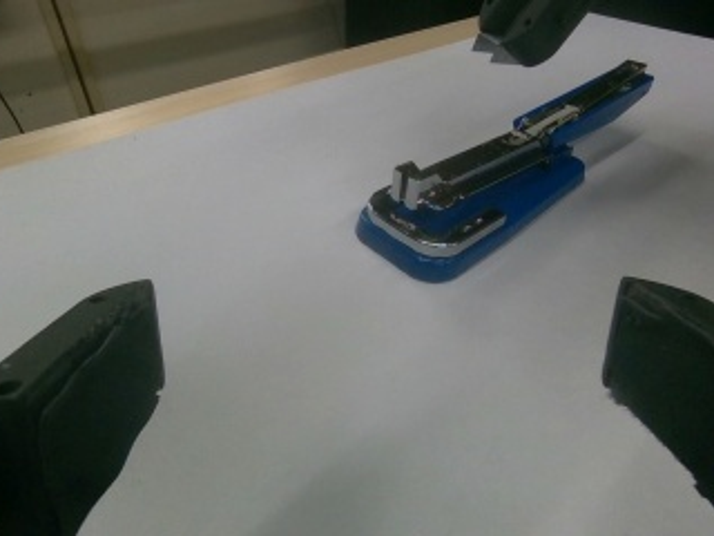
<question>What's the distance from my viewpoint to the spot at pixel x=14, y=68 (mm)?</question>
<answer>1093 mm</answer>
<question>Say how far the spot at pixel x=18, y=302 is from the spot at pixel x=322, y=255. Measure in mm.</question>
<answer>132 mm</answer>
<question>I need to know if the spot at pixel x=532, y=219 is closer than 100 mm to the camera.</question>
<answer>no</answer>
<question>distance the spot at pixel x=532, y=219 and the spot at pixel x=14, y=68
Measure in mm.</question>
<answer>1309 mm</answer>
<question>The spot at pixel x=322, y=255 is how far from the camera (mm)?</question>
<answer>226 mm</answer>
